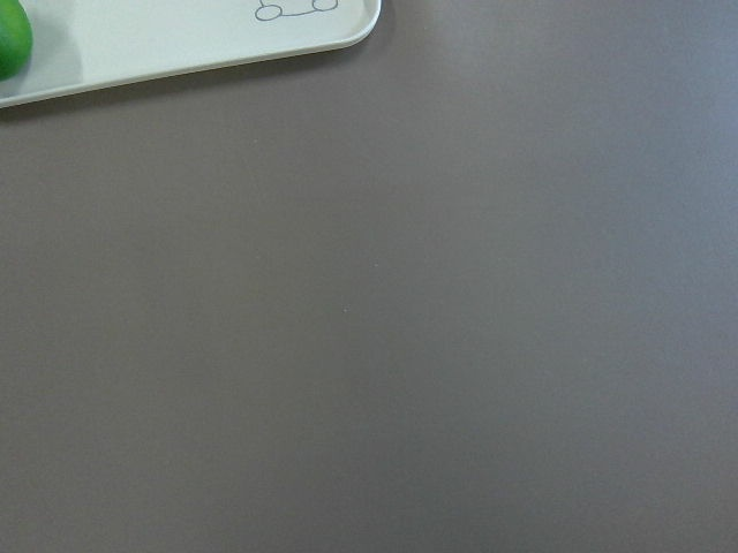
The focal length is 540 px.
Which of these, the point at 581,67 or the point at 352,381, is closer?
the point at 352,381

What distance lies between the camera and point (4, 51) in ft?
1.114

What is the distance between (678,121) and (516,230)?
0.487ft

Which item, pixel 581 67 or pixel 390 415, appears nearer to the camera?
pixel 390 415

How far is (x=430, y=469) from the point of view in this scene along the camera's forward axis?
33.7 cm

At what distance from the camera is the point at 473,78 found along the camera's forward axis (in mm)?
384

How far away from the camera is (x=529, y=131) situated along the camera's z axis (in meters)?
0.379

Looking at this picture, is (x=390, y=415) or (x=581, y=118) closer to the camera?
(x=390, y=415)

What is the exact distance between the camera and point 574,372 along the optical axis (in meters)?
0.350

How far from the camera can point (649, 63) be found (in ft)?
1.288

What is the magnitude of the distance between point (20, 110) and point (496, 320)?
0.354 m

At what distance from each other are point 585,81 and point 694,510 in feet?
0.980

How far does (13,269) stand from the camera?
347 millimetres

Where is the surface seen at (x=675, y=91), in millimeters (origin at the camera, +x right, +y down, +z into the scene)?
(223, -137, 390)

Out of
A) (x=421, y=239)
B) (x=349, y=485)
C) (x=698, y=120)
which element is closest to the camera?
(x=349, y=485)

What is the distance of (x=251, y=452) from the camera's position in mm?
335

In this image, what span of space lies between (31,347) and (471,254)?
290 millimetres

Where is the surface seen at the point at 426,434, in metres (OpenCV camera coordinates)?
(0.036, 0.098, 0.340)

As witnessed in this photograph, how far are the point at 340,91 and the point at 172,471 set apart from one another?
0.275m

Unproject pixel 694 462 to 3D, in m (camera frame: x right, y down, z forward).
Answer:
(0.208, 0.117, 0.342)

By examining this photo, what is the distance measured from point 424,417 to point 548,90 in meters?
0.247

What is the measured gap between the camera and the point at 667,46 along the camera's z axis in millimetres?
396

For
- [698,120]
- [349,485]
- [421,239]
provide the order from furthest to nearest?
[698,120] → [421,239] → [349,485]
